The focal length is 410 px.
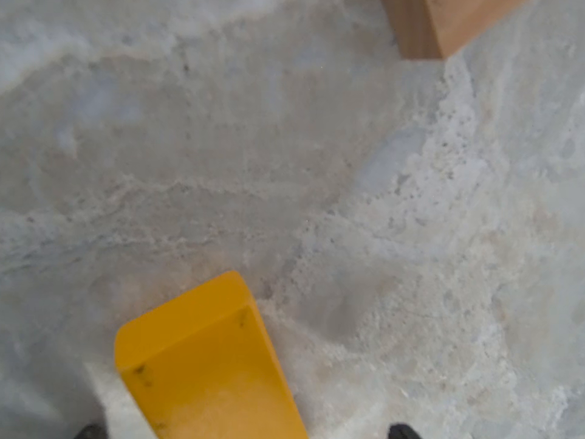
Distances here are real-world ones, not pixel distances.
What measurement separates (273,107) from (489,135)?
0.060 meters

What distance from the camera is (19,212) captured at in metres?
0.071

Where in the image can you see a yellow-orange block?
[217,407]

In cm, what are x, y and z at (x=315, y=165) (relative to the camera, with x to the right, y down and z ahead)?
(0.5, -1.1, 9.3)

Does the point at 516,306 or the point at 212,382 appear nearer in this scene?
the point at 212,382

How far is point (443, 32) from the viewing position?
80mm

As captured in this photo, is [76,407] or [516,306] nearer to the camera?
[76,407]

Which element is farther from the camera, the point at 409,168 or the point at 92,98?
the point at 409,168

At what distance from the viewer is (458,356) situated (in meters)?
0.133

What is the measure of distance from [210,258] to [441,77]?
6.6cm

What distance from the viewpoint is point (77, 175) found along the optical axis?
0.073m

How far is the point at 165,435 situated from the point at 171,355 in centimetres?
1.7

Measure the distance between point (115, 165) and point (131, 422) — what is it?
0.058m

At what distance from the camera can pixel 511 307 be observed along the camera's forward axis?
0.445 feet

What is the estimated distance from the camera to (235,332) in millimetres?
80

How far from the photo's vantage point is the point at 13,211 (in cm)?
7.0

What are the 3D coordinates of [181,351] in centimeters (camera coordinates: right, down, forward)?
(-2.2, 2.4, 7.7)

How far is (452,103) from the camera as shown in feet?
0.336
